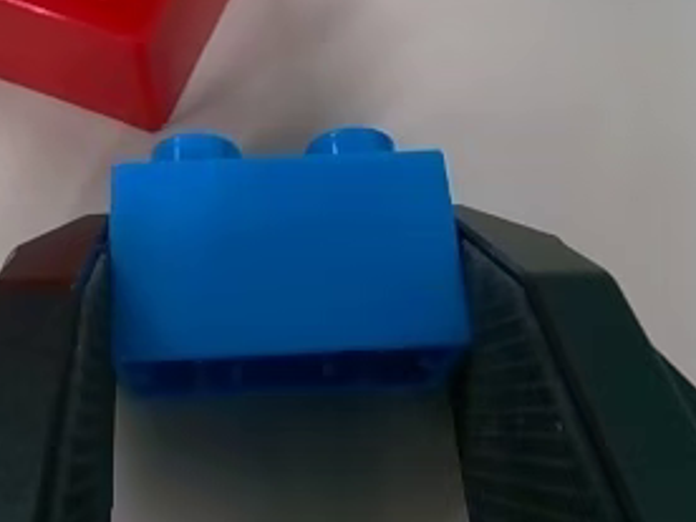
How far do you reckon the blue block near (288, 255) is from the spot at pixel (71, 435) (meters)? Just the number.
0.027
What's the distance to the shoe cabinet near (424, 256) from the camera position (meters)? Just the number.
Shoe cabinet not found
